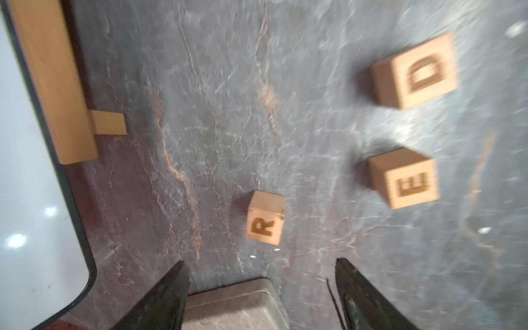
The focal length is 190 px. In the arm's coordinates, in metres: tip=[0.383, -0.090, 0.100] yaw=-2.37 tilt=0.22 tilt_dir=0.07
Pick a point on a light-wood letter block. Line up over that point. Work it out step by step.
Light-wood letter block: at (266, 211)
Going straight down, the gripper lands at: (277, 188)
Gap right in the image ≈ -0.006 m
Gap up in the image ≈ -0.004 m
Image right, in the arm's axes = (cos(yaw), sin(yaw)) = (cos(-2.37), sin(-2.37)) = (-0.717, -0.697)
Image up, in the arm's axes = (-sin(yaw), cos(yaw)) = (0.697, -0.717)
Move = gap right × image right + gap up × image up = -0.006 × (-0.717, -0.697) + (-0.004) × (0.697, -0.717) = (0.002, 0.007) m
Goal = tip + move = (0.383, -0.090) + (0.002, 0.007) = (0.385, -0.083) m
Length of the move = √(0.002² + 0.007²) = 0.007 m
Lined up before the move (within 0.02 m)? 0.007 < 0.02, so yes
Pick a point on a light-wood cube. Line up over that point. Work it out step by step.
Light-wood cube: at (415, 76)
Going straight down, the gripper lands at: (277, 188)
Gap right in the image ≈ 0.082 m
Gap up in the image ≈ 0.089 m
Image right, in the arm's axes = (cos(yaw), sin(yaw)) = (cos(-2.37), sin(-2.37)) = (-0.717, -0.697)
Image up, in the arm's axes = (-sin(yaw), cos(yaw)) = (0.697, -0.717)
Move = gap right × image right + gap up × image up = 0.082 × (-0.717, -0.697) + 0.089 × (0.697, -0.717) = (0.003, -0.121) m
Goal = tip + move = (0.383, -0.090) + (0.003, -0.121) = (0.386, -0.211) m
Length of the move = √(0.003² + (-0.121)²) = 0.121 m
Lined up before the move (within 0.02 m)? 0.121 ≥ 0.02, so no
